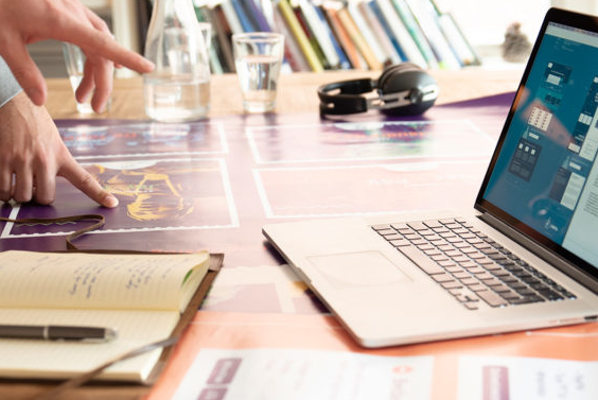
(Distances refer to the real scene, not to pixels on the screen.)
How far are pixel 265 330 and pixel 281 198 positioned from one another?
15.3 inches

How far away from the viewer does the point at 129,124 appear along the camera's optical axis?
148cm

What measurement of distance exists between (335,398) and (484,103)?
110cm

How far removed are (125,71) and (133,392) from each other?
173cm

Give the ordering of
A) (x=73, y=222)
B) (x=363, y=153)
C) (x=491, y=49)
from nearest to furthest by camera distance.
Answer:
(x=73, y=222) < (x=363, y=153) < (x=491, y=49)

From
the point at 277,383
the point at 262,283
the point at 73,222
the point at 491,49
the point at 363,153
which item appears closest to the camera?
the point at 277,383

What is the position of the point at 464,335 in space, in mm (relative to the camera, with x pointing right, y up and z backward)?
(130, -106, -649)

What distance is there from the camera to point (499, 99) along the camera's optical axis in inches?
61.9

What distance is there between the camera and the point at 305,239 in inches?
34.0

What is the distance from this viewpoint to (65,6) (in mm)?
822

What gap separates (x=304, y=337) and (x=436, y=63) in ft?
7.28

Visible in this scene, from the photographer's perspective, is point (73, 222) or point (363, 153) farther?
point (363, 153)

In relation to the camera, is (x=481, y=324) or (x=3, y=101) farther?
(x=3, y=101)

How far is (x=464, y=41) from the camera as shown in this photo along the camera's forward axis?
2796mm

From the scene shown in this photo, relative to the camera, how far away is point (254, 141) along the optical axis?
1.35 m

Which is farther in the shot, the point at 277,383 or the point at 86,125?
the point at 86,125

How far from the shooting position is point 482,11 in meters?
3.07

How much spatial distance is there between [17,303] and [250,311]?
0.19 m

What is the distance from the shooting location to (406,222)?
0.89m

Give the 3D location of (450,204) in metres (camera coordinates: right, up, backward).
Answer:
(0.18, -0.01, -1.00)

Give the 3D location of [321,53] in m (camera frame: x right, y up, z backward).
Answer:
(0.07, 0.47, -2.73)

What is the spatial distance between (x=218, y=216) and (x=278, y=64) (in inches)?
24.1

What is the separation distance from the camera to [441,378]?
0.59 metres
